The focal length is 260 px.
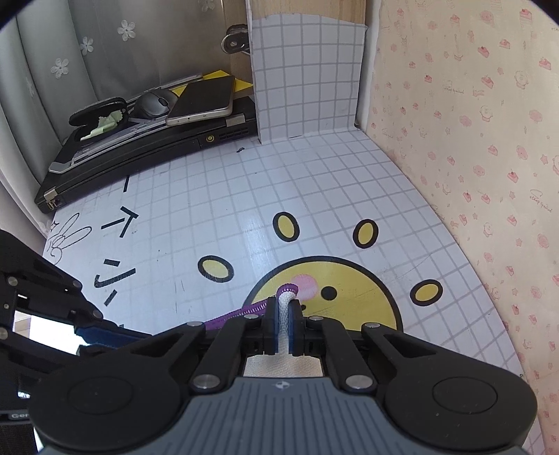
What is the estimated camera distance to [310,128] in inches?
12.08

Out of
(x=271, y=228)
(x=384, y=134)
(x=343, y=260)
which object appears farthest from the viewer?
(x=384, y=134)

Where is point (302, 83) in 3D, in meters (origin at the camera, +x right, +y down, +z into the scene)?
(0.023, -0.180, 0.255)

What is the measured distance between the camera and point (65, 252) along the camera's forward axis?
22.0 cm

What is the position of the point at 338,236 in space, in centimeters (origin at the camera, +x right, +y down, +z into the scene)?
(4.9, -0.6, 22.0)

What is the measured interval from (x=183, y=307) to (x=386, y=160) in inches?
10.45

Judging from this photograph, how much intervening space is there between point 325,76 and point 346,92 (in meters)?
0.04

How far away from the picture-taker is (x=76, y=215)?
253 mm

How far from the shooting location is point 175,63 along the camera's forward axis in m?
0.34

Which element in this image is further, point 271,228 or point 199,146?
point 199,146

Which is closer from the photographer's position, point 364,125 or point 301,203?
point 301,203

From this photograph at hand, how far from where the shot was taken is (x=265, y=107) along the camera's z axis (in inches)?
10.53

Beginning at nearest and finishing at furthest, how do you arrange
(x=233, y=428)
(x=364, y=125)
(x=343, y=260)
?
(x=233, y=428) → (x=343, y=260) → (x=364, y=125)

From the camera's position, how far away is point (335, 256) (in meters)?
0.21

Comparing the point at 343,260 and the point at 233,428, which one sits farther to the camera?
the point at 343,260

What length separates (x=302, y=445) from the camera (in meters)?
0.03

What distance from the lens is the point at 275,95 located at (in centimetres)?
25.9

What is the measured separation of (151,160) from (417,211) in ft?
1.01

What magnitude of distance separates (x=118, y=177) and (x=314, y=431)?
0.34 m

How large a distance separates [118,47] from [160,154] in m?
0.25

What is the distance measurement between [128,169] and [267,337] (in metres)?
0.29

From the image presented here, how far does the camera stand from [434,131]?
0.20 m

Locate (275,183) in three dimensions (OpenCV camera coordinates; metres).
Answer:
(-0.006, -0.060, 0.259)
